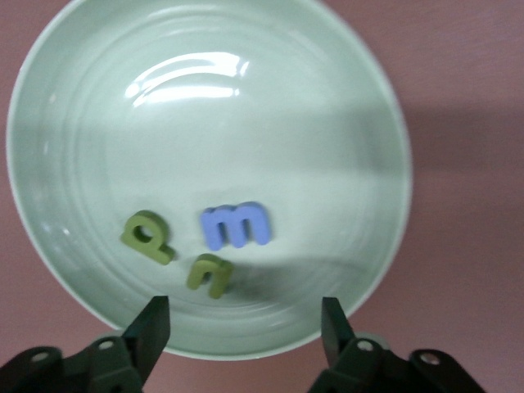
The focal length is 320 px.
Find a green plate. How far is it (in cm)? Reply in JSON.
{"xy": [327, 107], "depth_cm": 15.6}
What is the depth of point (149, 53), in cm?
15.7
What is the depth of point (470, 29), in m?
0.147
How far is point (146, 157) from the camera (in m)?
0.176
